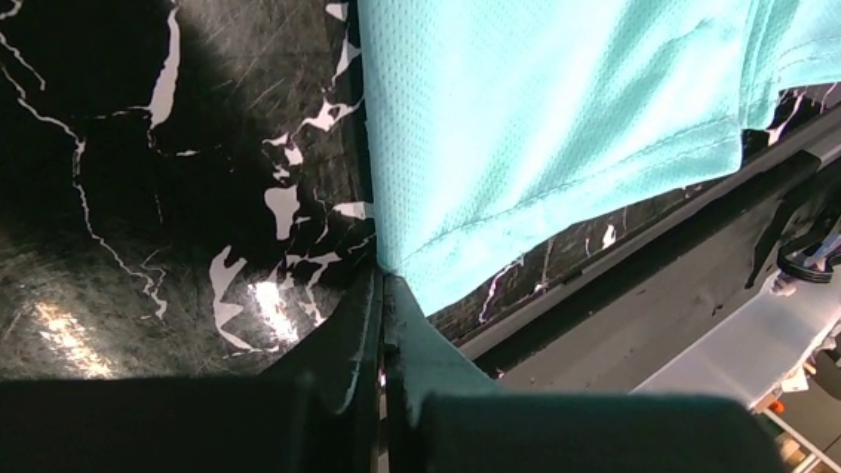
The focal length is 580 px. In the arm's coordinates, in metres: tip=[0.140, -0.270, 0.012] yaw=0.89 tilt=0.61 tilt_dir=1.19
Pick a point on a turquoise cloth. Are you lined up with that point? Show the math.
Turquoise cloth: pixel (585, 17)
Spot straight below the gripper: (376, 278)
Error right in the image ≈ 0.054 m
Error up in the image ≈ 0.060 m
Image right, in the arm's axes = (cos(yaw), sin(yaw)) = (cos(0.89), sin(0.89)) = (0.629, 0.777)
Image up, in the arm's axes = (-sin(yaw), cos(yaw)) = (-0.777, 0.629)
Move = error right × image right + error up × image up = 0.054 × (0.629, 0.777) + 0.060 × (-0.777, 0.629) = (-0.013, 0.080) m
New position = tip + move = (0.140, -0.270) + (-0.013, 0.080) = (0.127, -0.190) m
Length of the move = √((-0.013)² + 0.080²) = 0.081 m
Lined up (within 0.02 m)? 0.081 ≥ 0.02, so no
